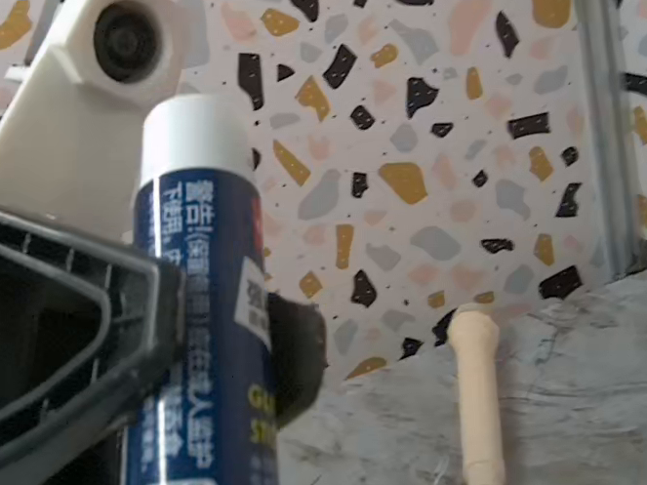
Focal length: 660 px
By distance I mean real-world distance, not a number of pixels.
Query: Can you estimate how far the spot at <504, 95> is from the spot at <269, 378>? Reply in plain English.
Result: A string stretched from the spot at <269, 378> to the spot at <504, 95> would measure 721 mm.
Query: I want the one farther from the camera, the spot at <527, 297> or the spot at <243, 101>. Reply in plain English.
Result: Comparing how far the spot at <527, 297> and the spot at <243, 101> are from the camera, the farther is the spot at <527, 297>.
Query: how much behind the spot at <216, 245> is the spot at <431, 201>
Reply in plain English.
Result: The spot at <431, 201> sits deeper in the scene than the spot at <216, 245>, by 673 mm.
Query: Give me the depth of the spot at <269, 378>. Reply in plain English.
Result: The scene depth at the spot at <269, 378> is 112 mm.
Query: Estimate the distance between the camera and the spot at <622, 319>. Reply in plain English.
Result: From the lens, the spot at <622, 319> is about 725 mm away.
